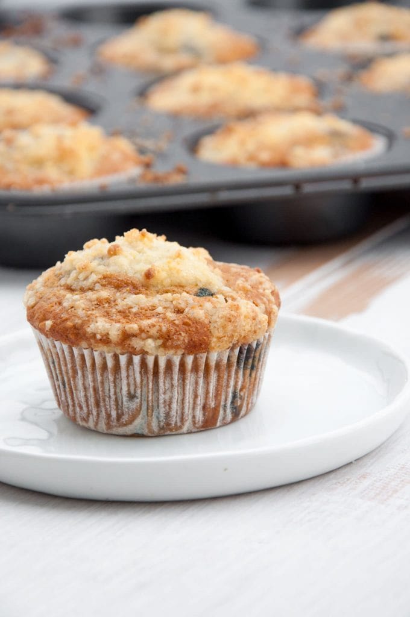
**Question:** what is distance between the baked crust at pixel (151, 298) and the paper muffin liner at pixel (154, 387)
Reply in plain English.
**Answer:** Just about 26 millimeters.

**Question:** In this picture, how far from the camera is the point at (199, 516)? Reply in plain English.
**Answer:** Roughly 409 millimeters.

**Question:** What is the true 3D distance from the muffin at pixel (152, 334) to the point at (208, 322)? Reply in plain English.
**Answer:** Approximately 17 millimeters.

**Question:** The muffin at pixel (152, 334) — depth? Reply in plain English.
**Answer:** About 429 millimeters.

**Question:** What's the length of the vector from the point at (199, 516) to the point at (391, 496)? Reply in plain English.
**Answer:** Roughly 55 millimeters in a straight line.

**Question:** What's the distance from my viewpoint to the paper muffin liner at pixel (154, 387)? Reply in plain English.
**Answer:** Approximately 437 millimeters.

